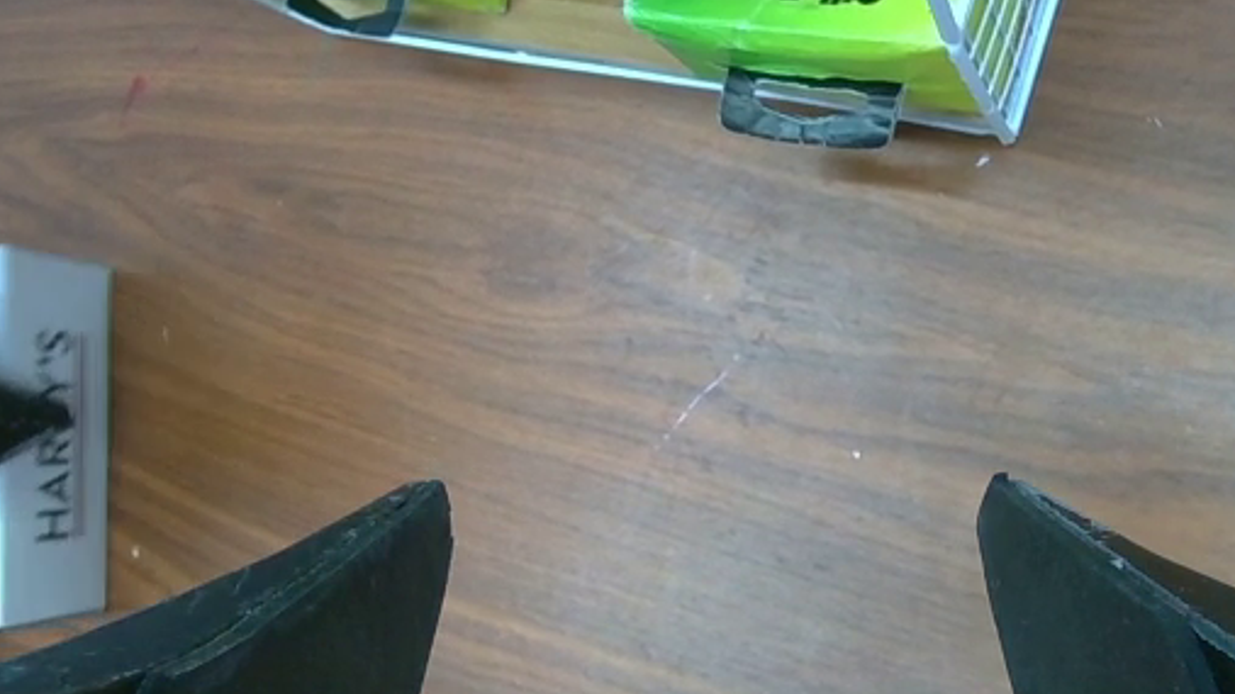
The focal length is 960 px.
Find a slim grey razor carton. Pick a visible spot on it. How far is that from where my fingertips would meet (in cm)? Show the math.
Where the fingertips would meet: at (711, 500), depth: about 14.9 cm
Slim grey razor carton: at (28, 315), depth: about 42.4 cm
Ahead = object depth - fingertip depth = 42.4 - 14.9 = 27.5 cm
Right of the fingertips: about -30.9 cm
Down from the fingertips: about -4.9 cm
Distance = sqrt(ahead^2 + right^2 + down^2) = sqrt(27.5^2 + (-30.9)^2 + (-4.9)^2) = 41.7 cm
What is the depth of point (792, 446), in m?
0.312
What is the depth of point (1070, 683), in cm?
11.1
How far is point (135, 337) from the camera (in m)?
0.456
